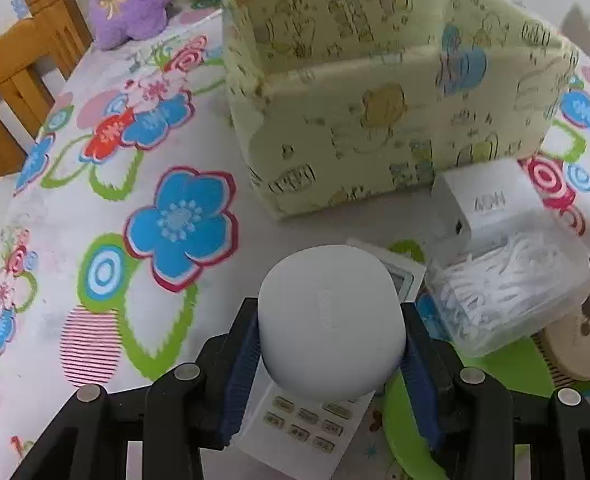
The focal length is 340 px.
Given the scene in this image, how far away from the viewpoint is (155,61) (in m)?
0.339

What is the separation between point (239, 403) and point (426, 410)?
4.8cm

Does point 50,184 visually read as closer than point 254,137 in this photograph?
No

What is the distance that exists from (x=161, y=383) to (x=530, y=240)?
0.182 meters

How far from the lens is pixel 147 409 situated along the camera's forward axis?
0.217ft

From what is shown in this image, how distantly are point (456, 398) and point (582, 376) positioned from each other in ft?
0.436

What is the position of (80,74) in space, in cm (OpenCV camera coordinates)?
(-30.7, -22.2, 36.9)

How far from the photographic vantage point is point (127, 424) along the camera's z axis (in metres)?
0.069

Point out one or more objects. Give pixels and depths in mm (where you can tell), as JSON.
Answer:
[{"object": "white rounded puck", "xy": [331, 321], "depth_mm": 101}, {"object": "cartoon-print fabric box", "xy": [378, 131], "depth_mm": 149}, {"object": "green disc", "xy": [411, 437]}, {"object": "beige coaster", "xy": [589, 342], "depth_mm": 132}, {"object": "flowered tablecloth", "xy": [177, 220], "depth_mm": 218}, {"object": "white remote control", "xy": [305, 431], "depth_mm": 131}]

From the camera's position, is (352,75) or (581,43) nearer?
(352,75)

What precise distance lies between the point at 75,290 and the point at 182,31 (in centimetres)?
35.0

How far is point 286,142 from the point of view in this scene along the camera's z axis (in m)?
0.146

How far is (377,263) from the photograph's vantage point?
11.3cm

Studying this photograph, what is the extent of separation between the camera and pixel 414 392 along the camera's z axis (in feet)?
0.282

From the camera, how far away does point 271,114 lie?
0.127 metres

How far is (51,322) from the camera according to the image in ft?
0.633

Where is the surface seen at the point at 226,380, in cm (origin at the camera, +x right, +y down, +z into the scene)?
(-1.7, 3.5, 7.9)
